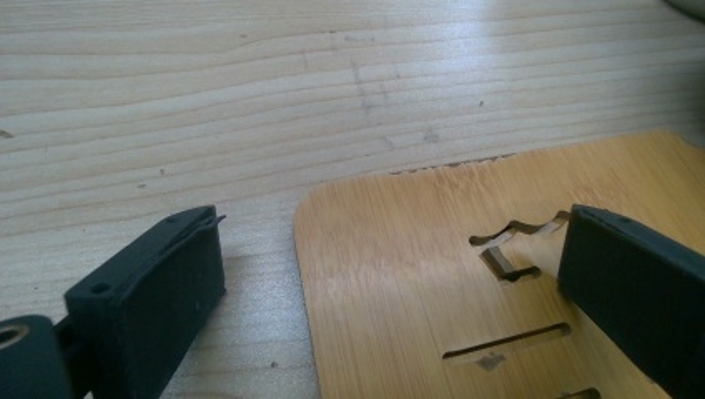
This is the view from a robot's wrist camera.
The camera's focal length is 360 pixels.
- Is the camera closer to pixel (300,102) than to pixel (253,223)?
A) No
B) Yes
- A)
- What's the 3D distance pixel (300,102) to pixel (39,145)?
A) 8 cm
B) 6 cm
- A)
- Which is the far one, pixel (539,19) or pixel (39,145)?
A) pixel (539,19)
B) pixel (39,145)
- A)
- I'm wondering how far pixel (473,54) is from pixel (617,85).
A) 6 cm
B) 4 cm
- A)
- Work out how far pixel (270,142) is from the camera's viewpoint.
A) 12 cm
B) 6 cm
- A)
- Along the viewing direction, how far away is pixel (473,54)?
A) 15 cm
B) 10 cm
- A)
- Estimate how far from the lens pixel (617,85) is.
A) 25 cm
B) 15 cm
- B)
